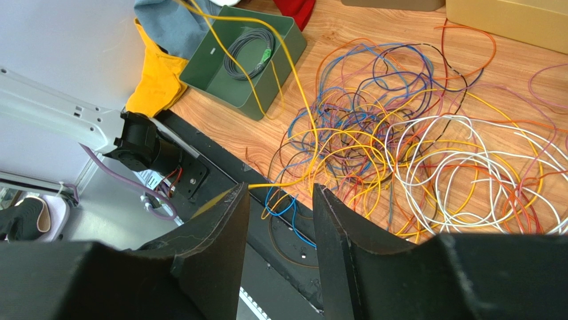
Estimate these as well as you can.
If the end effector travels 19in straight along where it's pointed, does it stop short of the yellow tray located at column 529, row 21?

Nope

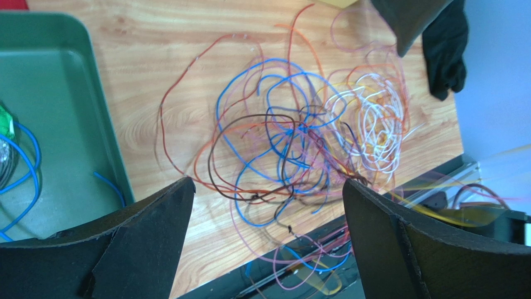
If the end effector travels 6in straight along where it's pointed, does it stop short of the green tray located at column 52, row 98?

Nope

